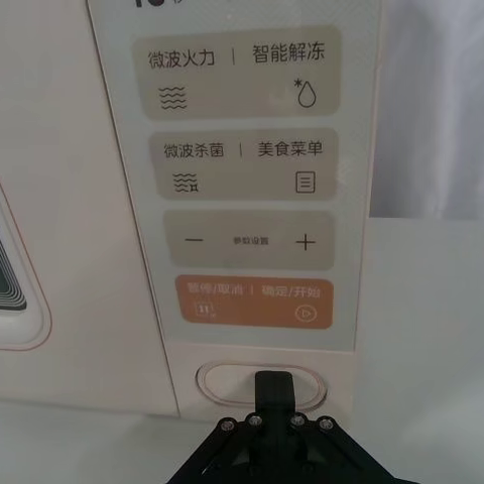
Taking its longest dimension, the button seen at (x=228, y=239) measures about 58 mm.
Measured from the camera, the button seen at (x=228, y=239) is 138 mm away.
